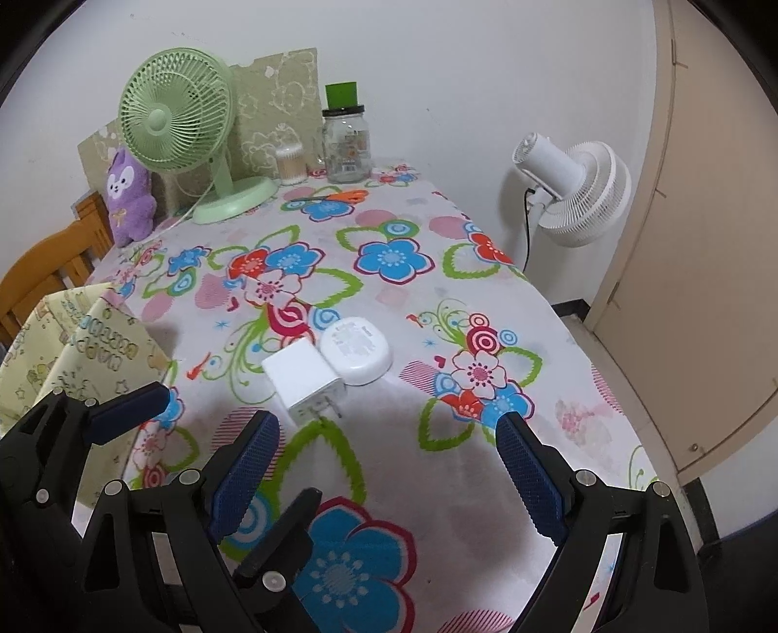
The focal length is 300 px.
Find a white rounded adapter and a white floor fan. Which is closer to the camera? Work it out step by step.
White rounded adapter: at (357, 347), depth ≈ 20.1 cm
White floor fan: at (574, 194), depth ≈ 51.1 cm
Comparison: 20.1 < 51.1
Answer: white rounded adapter
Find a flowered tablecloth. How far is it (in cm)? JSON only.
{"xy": [389, 311], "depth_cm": 25.2}
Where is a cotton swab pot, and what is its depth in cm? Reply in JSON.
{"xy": [291, 163], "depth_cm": 48.1}
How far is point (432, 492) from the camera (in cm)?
15.2
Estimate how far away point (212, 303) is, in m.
0.27
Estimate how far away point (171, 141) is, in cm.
28.0
